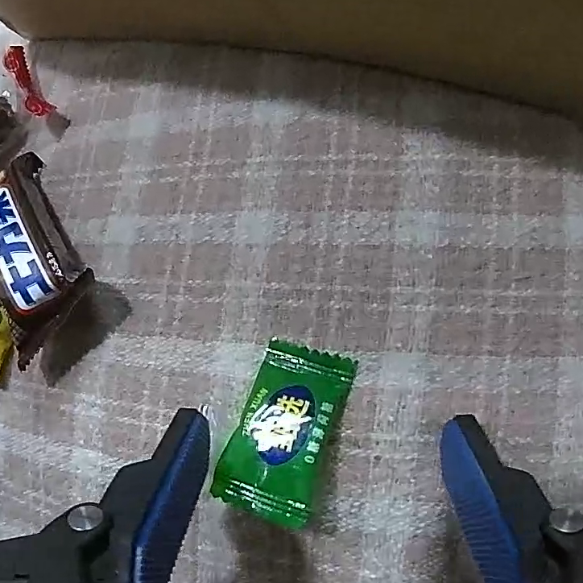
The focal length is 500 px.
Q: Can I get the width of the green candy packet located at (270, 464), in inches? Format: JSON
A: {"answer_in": 0.9}
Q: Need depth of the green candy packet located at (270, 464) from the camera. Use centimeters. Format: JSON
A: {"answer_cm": 11.2}
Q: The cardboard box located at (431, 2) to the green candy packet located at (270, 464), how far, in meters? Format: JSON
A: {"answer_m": 0.114}
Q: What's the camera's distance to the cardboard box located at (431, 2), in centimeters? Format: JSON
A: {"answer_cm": 9.8}
